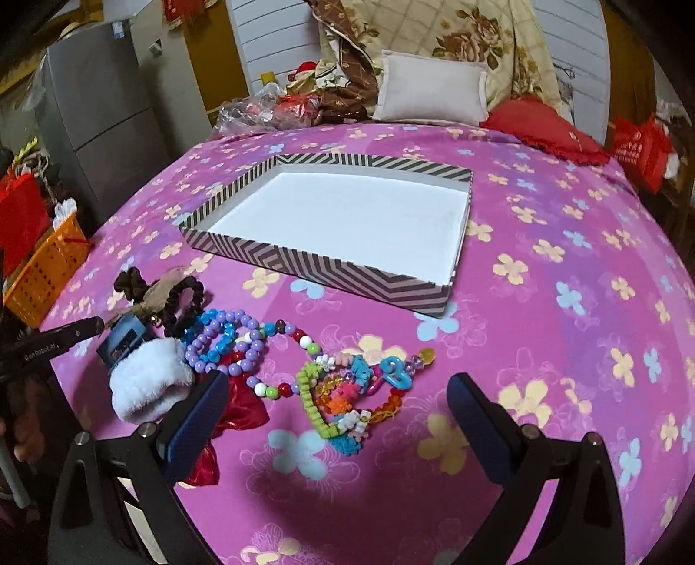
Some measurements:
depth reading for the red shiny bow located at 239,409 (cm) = 16
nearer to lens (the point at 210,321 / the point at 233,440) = point at 233,440
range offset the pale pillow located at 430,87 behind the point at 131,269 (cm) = 43
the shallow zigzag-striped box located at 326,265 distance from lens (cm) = 21
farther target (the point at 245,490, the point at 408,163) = point at 408,163
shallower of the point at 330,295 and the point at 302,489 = point at 302,489
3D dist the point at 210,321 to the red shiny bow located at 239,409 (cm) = 10
